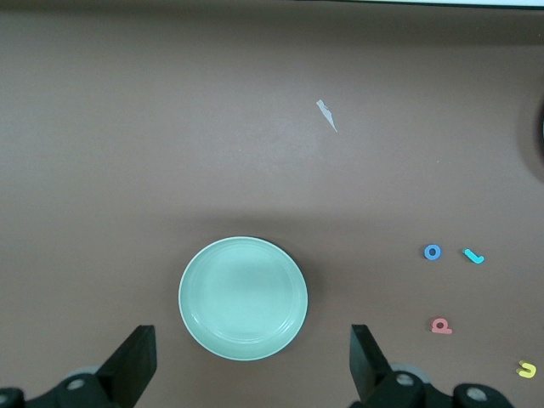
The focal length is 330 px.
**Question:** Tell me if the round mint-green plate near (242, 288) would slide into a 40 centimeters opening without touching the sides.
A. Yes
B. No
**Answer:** A

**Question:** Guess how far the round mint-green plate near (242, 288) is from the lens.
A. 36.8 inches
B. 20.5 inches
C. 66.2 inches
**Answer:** B

